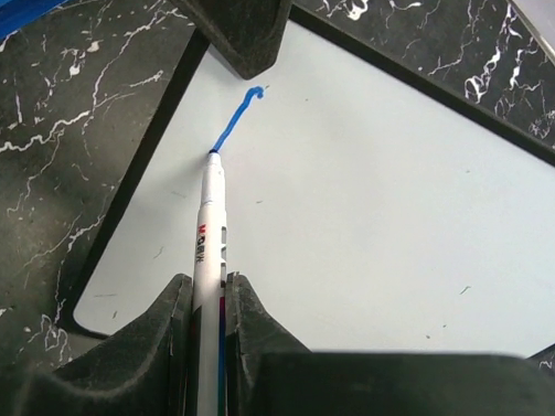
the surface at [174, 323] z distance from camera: 0.10 meters
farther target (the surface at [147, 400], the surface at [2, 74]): The surface at [2, 74]
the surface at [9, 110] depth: 0.28 meters
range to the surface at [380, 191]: 0.21 meters
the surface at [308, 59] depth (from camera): 0.17 meters
